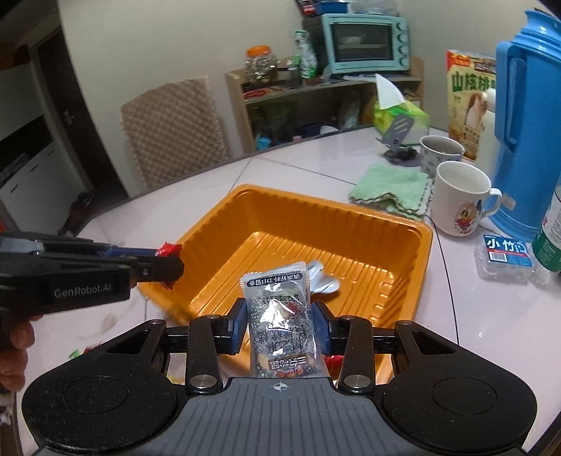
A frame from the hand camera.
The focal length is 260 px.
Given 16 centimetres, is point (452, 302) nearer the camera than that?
No.

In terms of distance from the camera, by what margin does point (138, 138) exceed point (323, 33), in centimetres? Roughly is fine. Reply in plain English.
13 centimetres behind.

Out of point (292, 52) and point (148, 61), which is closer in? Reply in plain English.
It's point (148, 61).

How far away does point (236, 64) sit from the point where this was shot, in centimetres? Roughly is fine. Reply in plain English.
I'd estimate 107 centimetres.

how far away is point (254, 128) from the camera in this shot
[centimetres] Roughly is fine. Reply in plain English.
Approximately 118 centimetres.

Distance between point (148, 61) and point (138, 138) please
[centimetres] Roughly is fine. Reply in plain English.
I get 42 centimetres.

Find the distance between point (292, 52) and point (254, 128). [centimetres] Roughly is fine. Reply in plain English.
Around 47 centimetres, point to point.

